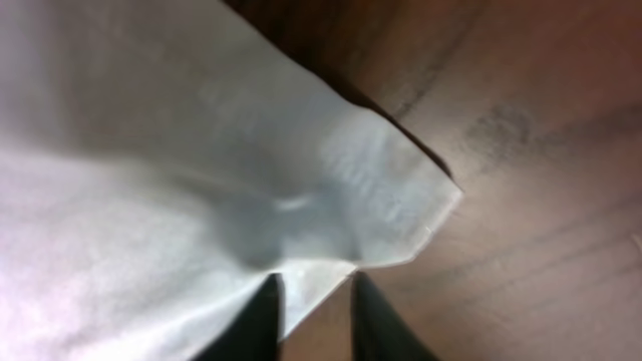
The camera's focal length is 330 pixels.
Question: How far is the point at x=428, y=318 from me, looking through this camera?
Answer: 0.12 metres

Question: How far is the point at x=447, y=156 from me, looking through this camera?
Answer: 0.09 metres

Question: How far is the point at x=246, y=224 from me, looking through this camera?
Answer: 0.10 metres

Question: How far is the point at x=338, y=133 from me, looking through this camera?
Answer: 0.08 metres

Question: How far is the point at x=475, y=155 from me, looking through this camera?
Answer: 0.09 metres

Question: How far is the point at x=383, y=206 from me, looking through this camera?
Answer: 0.10 metres

